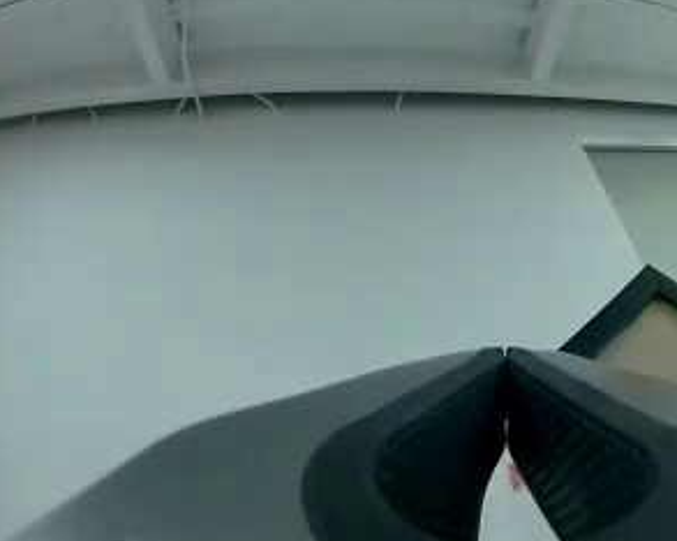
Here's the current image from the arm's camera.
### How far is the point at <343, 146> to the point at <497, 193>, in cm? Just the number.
77

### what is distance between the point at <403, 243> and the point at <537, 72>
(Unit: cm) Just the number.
114

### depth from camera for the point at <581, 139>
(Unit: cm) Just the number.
145

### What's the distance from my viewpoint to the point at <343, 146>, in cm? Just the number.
164

